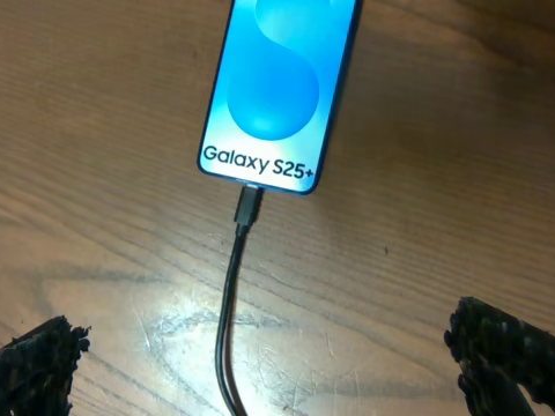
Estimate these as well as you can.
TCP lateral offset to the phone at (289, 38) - right: 0.9 in
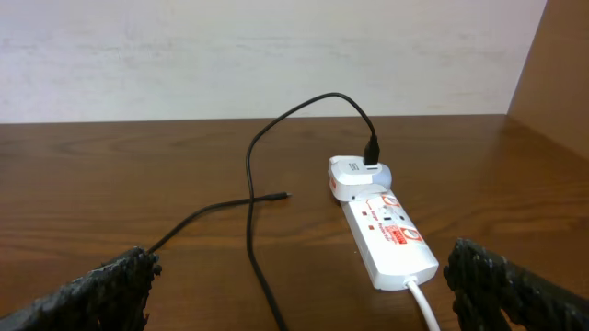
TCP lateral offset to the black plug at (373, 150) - right: 3.7 in
